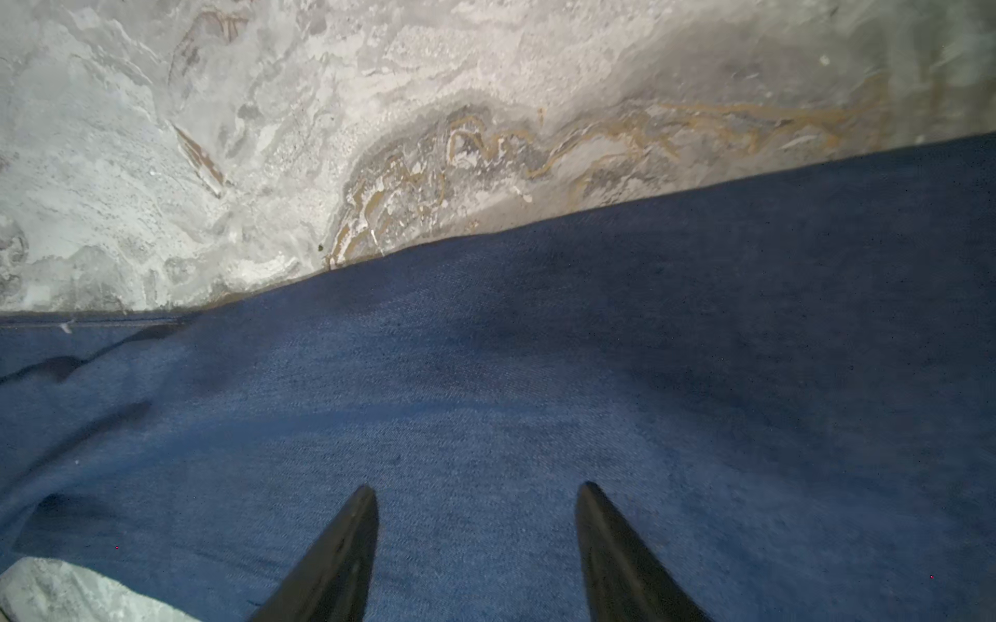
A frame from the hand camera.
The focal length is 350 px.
Along the gripper's pointing direction, would the denim @ (568, 346) lie beyond a 2.7 centimetres advance?
A: No
B: Yes
B
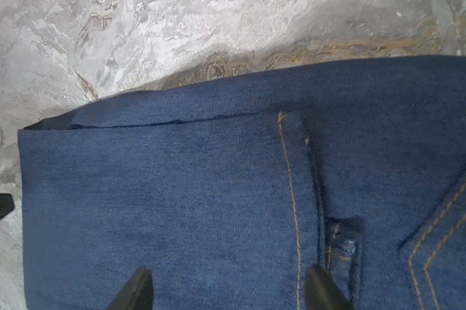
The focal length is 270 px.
Along the gripper's pointing direction, would the denim @ (462, 165) lie beyond a 2 centimetres advance?
A: Yes
B: No
A
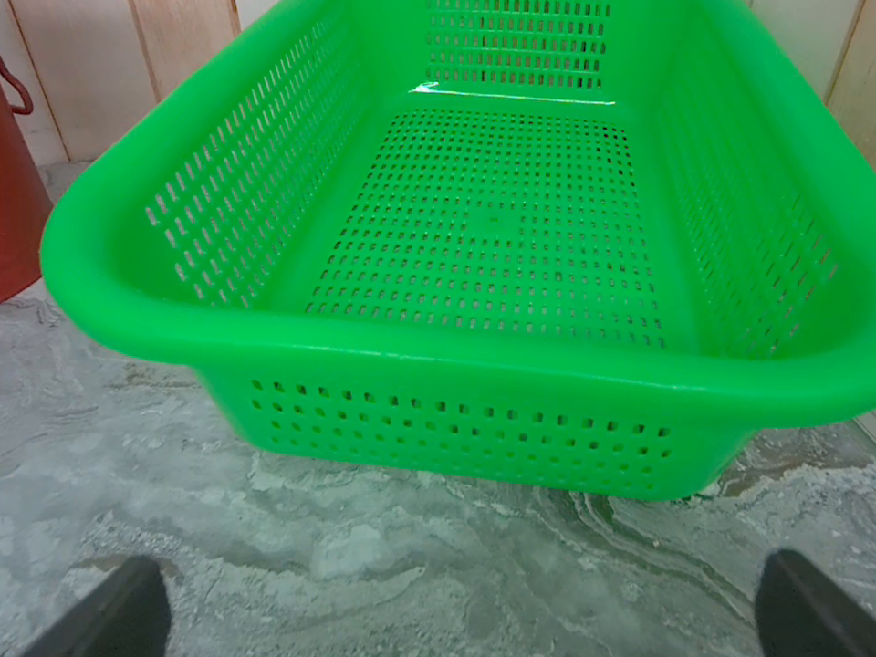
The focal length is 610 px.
Along the gripper's pointing direction, would the green perforated basket @ (503, 227) lie beyond a 10 centimetres advance?
A: Yes
B: No
A
